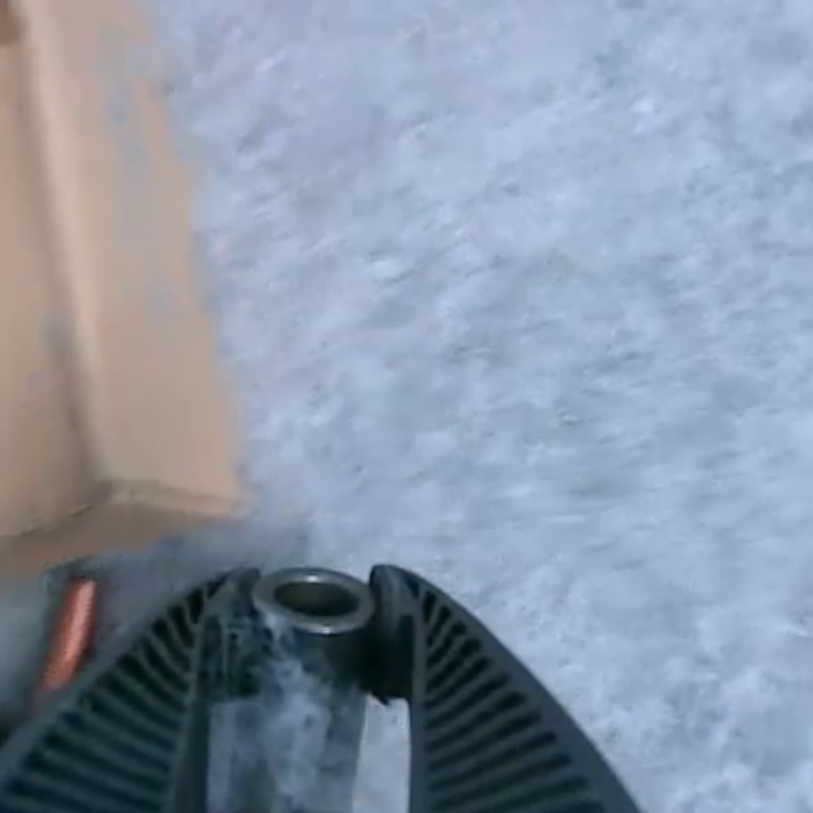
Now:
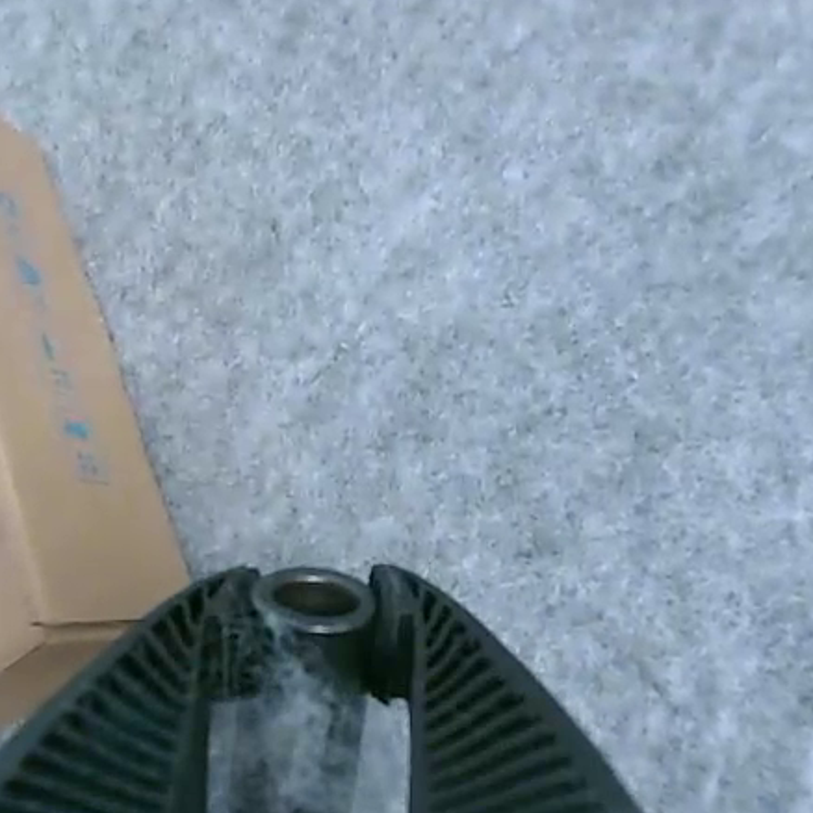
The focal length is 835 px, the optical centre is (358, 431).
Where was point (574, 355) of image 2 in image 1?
[668, 304]
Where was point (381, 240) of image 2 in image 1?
[491, 149]
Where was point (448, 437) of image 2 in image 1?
[520, 362]
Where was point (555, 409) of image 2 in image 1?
[637, 354]
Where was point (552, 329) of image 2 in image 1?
[650, 273]
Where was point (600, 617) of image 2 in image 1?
[643, 562]
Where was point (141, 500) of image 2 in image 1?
[203, 369]
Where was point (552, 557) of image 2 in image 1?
[603, 500]
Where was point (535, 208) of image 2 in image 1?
[660, 146]
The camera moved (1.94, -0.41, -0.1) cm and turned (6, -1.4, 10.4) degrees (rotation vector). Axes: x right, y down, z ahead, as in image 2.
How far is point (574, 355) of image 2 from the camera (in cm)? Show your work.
In image 1: (668, 304)
Lens distortion: small
Without the rotation = (668, 304) rotated by (-6, 1.4, -10.4) degrees = (667, 336)
Disparity in x = 667 - 574 = 93 px
Pixels from centre = 667 - 358 = 309 px
Depth = (focal length * move right - pixels from centre * move ahead) / disparity = (835 * 1.94 - 309 * (-0.1)) / 93 = (1619.9 - (-30.9)) / 93 = 1650.8 / 93 = 17.8 cm
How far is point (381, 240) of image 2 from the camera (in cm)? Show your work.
In image 1: (491, 149)
Lens distortion: small
Without the rotation = (491, 149) rotated by (-6, 1.4, -10.4) degrees = (464, 222)
Disparity in x = 464 - 381 = 83 px
Pixels from centre = 464 - 358 = 106 px
Depth = (focal length * move right - pixels from centre * move ahead) / disparity = (835 * 1.94 - 106 * (-0.1)) / 83 = (1619.9 - (-10.6)) / 83 = 1630.5 / 83 = 19.6 cm
